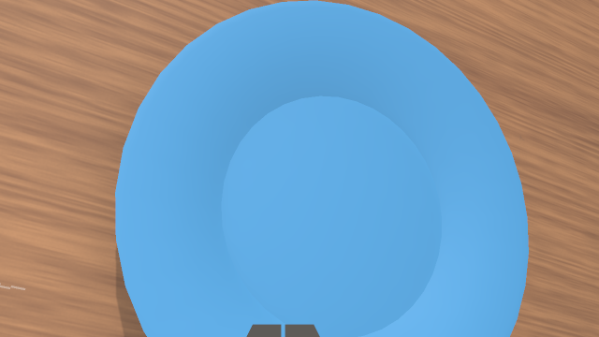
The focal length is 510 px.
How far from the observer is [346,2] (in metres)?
0.250

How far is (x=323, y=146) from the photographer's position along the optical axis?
0.223 metres

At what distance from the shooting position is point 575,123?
11.46 inches

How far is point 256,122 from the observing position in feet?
0.703

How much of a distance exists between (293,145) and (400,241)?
0.064m

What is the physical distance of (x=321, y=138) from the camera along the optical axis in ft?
0.735

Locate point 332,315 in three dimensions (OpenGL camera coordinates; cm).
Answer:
(1.4, -6.0, -20.8)

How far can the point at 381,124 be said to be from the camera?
237 mm

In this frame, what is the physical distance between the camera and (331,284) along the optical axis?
0.692ft

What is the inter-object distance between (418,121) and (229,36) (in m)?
0.097

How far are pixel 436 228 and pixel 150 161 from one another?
0.131 metres

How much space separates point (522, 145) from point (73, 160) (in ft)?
0.719

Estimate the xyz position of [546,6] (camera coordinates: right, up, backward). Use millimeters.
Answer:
(147, 96, -304)

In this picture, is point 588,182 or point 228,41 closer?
point 228,41

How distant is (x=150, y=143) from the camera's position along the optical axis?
0.608 feet

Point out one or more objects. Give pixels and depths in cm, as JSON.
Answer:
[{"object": "plate", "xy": [319, 185], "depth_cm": 21.9}]

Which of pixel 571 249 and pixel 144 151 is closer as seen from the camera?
pixel 144 151
